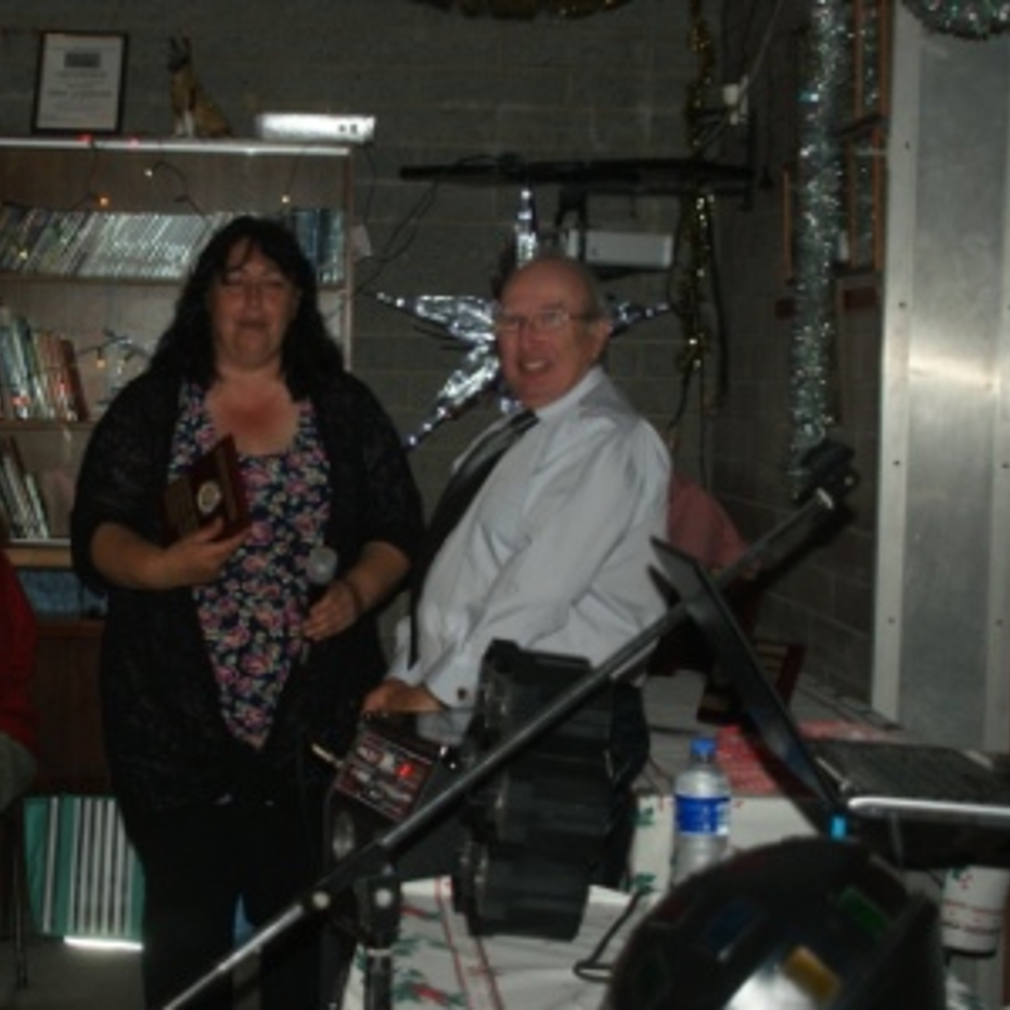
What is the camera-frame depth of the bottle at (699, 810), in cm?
308.7
